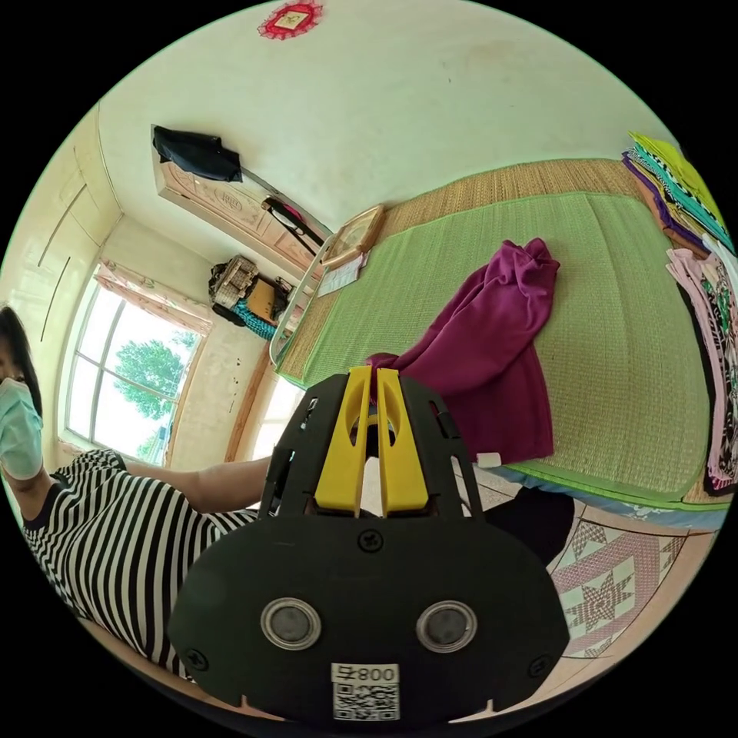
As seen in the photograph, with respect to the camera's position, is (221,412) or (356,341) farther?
(221,412)

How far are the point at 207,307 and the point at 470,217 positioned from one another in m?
2.669

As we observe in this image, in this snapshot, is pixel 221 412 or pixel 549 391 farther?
pixel 221 412

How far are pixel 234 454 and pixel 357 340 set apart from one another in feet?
9.251

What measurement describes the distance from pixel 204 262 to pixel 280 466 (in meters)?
2.997

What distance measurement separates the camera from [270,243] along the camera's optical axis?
4.972 feet

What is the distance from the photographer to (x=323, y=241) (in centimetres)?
112.6

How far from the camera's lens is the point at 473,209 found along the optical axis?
0.478 metres

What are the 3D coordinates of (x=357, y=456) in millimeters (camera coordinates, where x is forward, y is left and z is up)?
(72, 4, -28)

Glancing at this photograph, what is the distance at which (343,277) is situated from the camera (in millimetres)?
826

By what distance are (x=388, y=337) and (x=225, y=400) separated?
2.699 metres

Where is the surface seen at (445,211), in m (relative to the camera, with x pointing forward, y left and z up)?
(0.561, -0.254, 0.532)

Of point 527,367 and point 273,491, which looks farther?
point 527,367

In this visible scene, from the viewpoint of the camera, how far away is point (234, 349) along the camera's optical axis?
7.796 ft

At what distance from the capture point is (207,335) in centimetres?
211.3

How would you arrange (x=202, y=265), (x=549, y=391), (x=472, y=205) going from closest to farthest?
(x=549, y=391) < (x=472, y=205) < (x=202, y=265)

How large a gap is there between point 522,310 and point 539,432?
20.4 centimetres

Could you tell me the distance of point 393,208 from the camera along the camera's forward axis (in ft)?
2.637

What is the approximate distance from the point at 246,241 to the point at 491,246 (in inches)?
75.34

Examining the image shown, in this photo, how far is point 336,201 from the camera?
0.880 metres

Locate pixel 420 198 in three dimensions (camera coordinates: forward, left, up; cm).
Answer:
(68.9, -21.5, 71.2)

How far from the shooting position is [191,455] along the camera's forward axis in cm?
209.6

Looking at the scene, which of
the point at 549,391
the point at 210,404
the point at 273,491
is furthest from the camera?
the point at 210,404
